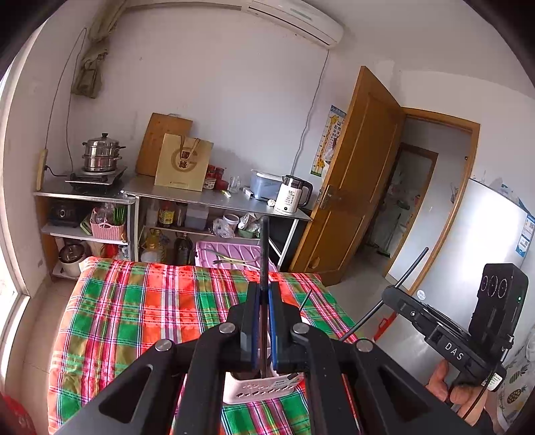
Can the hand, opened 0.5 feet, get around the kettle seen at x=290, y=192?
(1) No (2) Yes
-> 1
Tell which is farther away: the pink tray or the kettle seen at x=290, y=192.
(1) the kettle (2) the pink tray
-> 2
